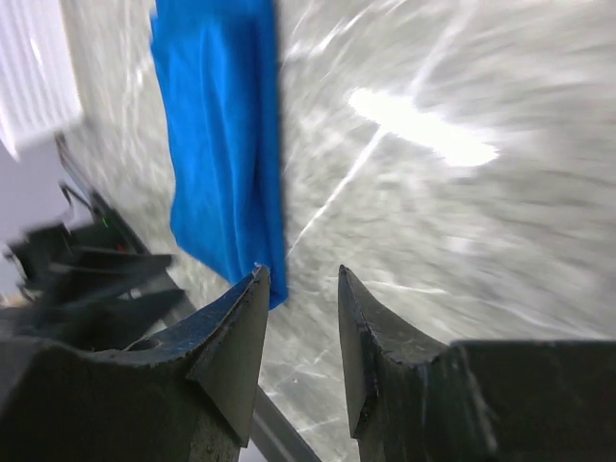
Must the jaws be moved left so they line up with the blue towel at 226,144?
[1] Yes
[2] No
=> 1
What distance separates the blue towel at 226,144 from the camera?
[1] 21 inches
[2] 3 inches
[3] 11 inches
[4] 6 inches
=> 3
